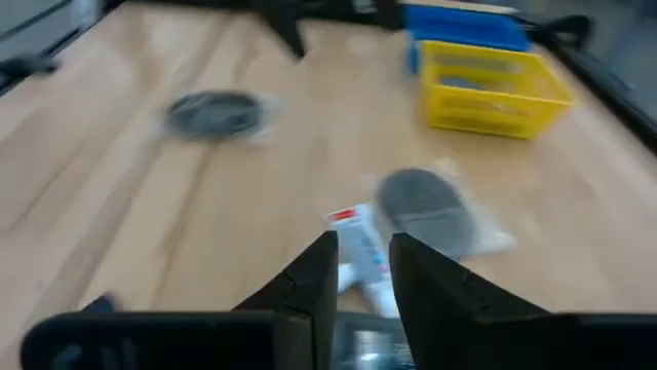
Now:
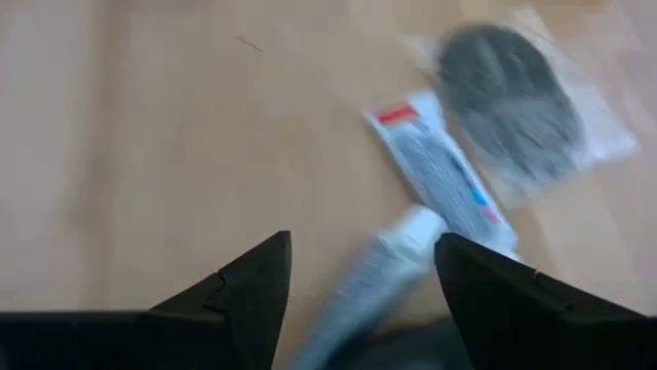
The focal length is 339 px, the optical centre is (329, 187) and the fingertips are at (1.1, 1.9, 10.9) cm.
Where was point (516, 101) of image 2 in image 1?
[430, 212]
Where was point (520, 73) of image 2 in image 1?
[435, 196]
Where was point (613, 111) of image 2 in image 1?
[501, 222]
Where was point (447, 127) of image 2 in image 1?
[374, 224]
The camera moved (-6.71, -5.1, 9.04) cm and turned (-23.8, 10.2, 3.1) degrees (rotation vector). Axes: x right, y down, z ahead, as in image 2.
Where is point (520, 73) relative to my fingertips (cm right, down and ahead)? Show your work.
Same point in image 1: (435, 196)
Lens distortion: small
Corrected for the turn = (435, 196) rotated by (23.8, -10.2, -3.1) degrees = (373, 46)
Disparity in x = 373 - 520 = -147 px
Pixels from centre = 373 - 329 = 44 px
Depth = (focal length * move right - pixels from centre * move ahead) / disparity = (339 * (-6.71) - 44 * 9.04) / (-147) = (-2274.69 - 397.76) / (-147) = -2672.45 / (-147) = 18.2 cm
Right of the camera: about 10.4 cm
Down from the camera: about -6.2 cm
From the fingertips = (right, down, depth) - fingertips = (10.4, -6.2, 18.2) - (1.1, 1.9, 10.9) = (9.3, -8.1, 7.3) cm
Between the fingers? no
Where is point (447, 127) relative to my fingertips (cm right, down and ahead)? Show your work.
Same point in image 1: (374, 224)
Lens distortion: small
Corrected for the turn = (374, 224) rotated by (23.8, -10.2, -3.1) degrees = (311, 79)
Disparity in x = 311 - 447 = -136 px
Pixels from centre = 311 - 329 = -18 px
Depth = (focal length * move right - pixels from centre * move ahead) / disparity = (339 * (-6.71) - (-18) * 9.04) / (-136) = (-2274.69 - (-162.72)) / (-136) = -2111.97 / (-136) = 15.5 cm
Right of the camera = (x - centre x) * depth / focal length = (447 - 329) * 15.5 / 339 = 5.4 cm
Down from the camera = (y - centre y) * depth / focal length = (127 - 187) * 15.5 / 339 = -2.7 cm
From the fingertips = (right, down, depth) - fingertips = (5.4, -2.7, 15.5) - (1.1, 1.9, 10.9) = (4.3, -4.6, 4.6) cm
Between the fingers? no
